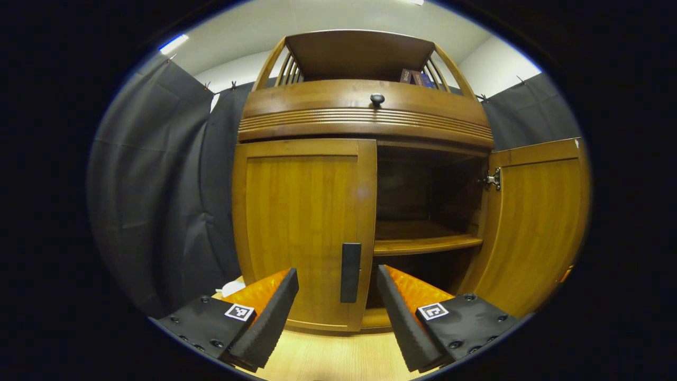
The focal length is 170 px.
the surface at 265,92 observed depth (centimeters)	29.1
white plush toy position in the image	not in the image
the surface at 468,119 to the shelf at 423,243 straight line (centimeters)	31.8
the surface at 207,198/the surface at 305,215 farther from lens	surface at 207,198
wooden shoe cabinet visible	yes
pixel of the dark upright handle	351,272
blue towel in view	no
